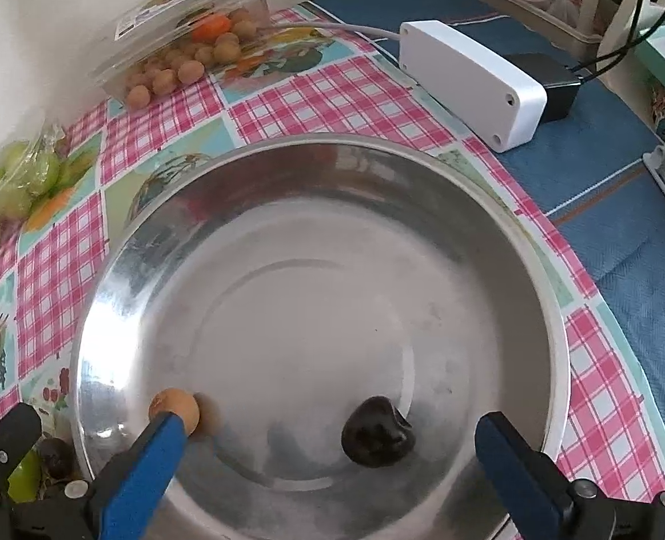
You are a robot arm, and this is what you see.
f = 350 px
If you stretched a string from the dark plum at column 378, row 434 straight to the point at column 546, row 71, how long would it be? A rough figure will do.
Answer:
around 25 cm
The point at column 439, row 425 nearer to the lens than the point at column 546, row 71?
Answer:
yes
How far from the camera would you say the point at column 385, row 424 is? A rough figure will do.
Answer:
around 12 cm
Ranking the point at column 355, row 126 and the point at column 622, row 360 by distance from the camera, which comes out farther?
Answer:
the point at column 355, row 126
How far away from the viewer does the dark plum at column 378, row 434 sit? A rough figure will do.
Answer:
around 12 cm
